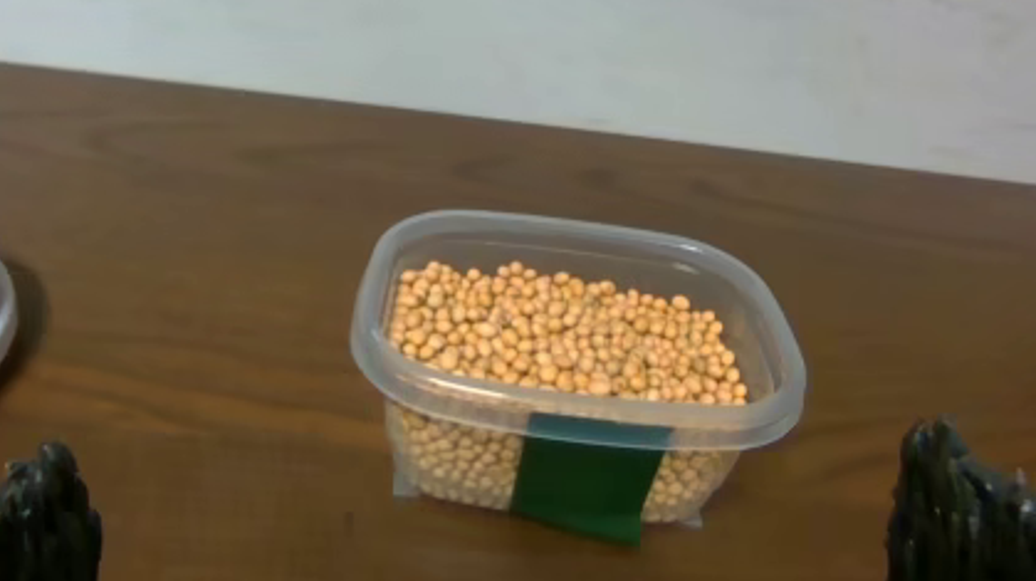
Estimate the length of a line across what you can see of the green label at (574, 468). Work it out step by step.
Physical size: about 4.5 cm
Endpoints: (523, 456), (648, 487)
Size in the image = sqrt((648 - 523)^2 + (487 - 456)^2) = 129 px
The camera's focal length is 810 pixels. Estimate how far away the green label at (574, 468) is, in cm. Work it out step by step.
Distance from the camera = focal length * physical size / size in the image = 810 * 4.5 / 129 = 28.3 cm
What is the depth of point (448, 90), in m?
0.620
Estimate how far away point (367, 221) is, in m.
0.470
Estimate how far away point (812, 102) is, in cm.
62.8
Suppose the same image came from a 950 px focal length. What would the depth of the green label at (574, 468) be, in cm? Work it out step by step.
Distance from the camera = focal length * physical size / size in the image = 950 * 4.5 / 129 = 33.1 cm
